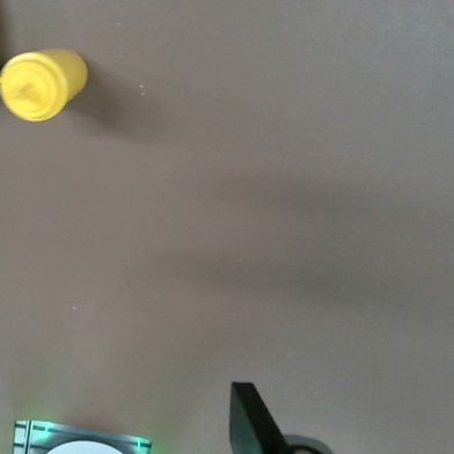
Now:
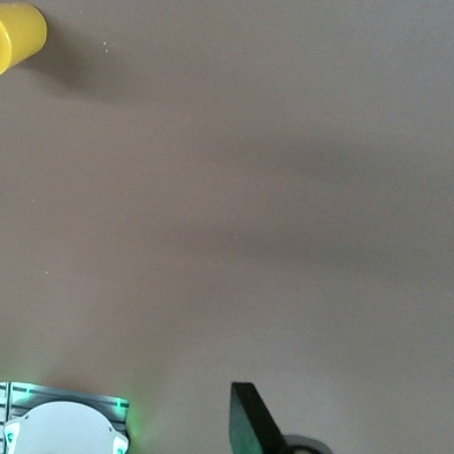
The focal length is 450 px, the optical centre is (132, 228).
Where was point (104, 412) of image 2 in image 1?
[126, 453]
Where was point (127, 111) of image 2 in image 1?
[161, 151]
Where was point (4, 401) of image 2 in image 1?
[23, 440]
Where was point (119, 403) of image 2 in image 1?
[140, 443]
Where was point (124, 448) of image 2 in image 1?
out of view
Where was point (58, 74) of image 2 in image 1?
[95, 115]
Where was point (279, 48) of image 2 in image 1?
[308, 92]
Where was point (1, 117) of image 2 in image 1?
[38, 155]
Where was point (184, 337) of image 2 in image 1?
[210, 375]
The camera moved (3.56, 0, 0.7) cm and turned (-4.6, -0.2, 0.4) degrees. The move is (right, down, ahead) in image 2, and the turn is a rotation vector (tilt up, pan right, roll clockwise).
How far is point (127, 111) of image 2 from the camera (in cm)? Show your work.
In image 1: (161, 151)
Lens distortion: small
Without the rotation = (161, 151) rotated by (4.6, 0.2, -0.4) degrees = (162, 113)
Disparity in x = 162 - 127 = 35 px
Pixels from centre = 162 - 132 = 30 px
Depth = (focal length * move right - pixels from centre * move ahead) / disparity = (450 * 3.56 - 30 * 0.7) / 35 = (1602 - 21) / 35 = 1581 / 35 = 45.2 cm
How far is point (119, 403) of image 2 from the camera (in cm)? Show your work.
In image 1: (140, 443)
Lens distortion: small
Without the rotation = (140, 443) rotated by (4.6, 0.2, -0.4) degrees = (143, 400)
Disparity in x = 143 - 119 = 24 px
Pixels from centre = 143 - 132 = 11 px
Depth = (focal length * move right - pixels from centre * move ahead) / disparity = (450 * 3.56 - 11 * 0.7) / 24 = (1602 - 7.7) / 24 = 1594.3 / 24 = 66.4 cm
